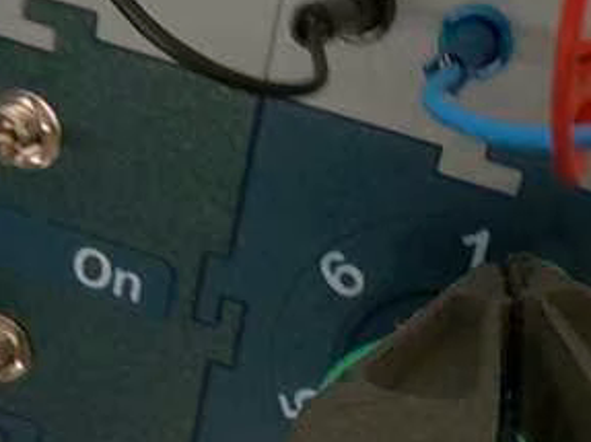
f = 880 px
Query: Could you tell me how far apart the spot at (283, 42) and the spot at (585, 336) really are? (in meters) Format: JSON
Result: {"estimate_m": 0.091}
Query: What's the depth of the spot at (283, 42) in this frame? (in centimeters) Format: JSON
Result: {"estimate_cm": 16.9}
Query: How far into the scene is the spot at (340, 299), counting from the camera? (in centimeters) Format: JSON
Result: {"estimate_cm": 18.3}
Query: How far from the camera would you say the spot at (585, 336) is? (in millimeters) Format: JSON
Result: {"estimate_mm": 101}
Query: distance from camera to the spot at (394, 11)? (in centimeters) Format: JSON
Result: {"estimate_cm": 15.8}
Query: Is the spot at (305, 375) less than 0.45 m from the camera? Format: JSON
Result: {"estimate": true}
